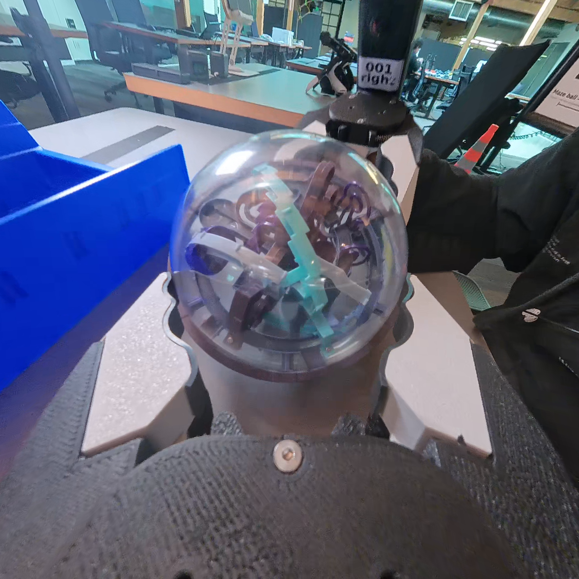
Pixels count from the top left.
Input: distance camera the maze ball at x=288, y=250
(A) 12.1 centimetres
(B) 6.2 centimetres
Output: (A) 12.1 centimetres
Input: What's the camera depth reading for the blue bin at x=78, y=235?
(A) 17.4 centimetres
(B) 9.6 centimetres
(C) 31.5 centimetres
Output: (A) 17.4 centimetres
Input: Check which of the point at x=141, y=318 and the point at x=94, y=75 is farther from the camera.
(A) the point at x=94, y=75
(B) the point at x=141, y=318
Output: (A) the point at x=94, y=75
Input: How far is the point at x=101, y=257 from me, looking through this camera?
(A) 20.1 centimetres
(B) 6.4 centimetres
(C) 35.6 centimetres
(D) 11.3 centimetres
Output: (A) 20.1 centimetres
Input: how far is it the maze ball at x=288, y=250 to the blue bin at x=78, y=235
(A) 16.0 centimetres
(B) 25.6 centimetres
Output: (A) 16.0 centimetres
